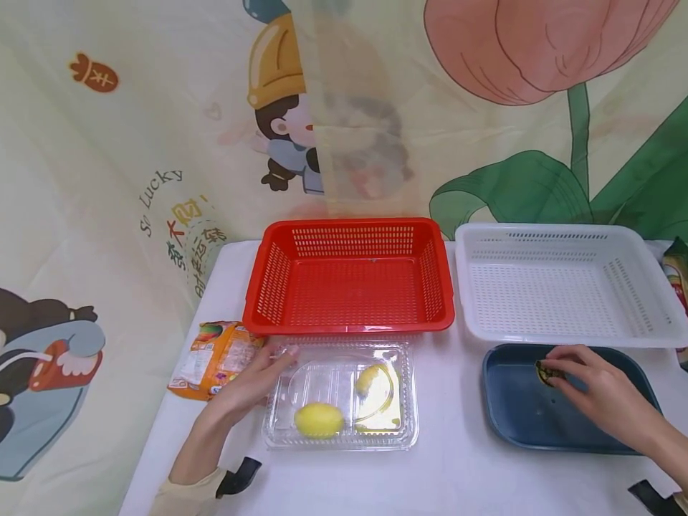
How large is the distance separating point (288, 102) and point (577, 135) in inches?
17.92

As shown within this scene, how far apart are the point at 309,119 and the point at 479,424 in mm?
601

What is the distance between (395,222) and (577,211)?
0.370 m

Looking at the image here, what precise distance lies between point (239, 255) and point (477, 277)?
1.728ft

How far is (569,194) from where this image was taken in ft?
2.017

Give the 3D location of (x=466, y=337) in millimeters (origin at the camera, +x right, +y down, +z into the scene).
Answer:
(228, 164, 612)

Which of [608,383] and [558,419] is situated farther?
[558,419]

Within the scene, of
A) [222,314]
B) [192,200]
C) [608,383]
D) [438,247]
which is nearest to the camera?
[608,383]

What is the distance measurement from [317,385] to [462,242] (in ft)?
1.279

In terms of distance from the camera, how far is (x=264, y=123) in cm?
56.0

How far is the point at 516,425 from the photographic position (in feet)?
1.645

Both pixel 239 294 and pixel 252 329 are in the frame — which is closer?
pixel 252 329

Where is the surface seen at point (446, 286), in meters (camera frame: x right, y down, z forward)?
(0.177, 0.054, 0.569)

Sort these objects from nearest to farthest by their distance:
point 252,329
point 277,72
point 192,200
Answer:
point 277,72, point 252,329, point 192,200

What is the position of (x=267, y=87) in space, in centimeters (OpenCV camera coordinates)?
(-11.2, -27.9, 51.0)

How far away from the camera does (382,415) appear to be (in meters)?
0.516

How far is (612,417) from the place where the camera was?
1.182ft

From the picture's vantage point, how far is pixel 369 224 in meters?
0.689

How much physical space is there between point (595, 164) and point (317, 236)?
537 millimetres

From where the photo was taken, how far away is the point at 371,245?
0.733 metres

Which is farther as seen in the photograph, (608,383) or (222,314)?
(222,314)

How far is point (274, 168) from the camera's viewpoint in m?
0.636

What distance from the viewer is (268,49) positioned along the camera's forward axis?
1.537ft
